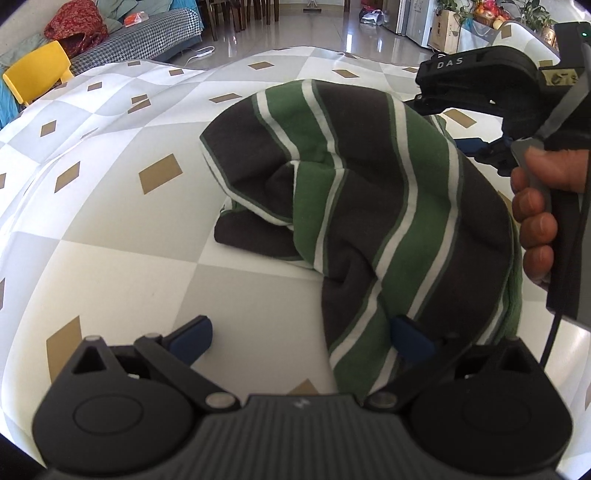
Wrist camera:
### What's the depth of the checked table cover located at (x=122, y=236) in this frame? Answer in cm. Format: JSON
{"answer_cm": 19.8}

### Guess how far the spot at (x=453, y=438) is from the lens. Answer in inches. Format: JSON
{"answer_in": 1.7}

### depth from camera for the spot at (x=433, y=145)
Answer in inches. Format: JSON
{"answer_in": 4.7}

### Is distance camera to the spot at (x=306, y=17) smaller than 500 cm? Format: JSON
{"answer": true}

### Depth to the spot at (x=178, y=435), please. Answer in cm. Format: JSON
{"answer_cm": 4.5}

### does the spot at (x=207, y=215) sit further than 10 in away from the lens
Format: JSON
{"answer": false}

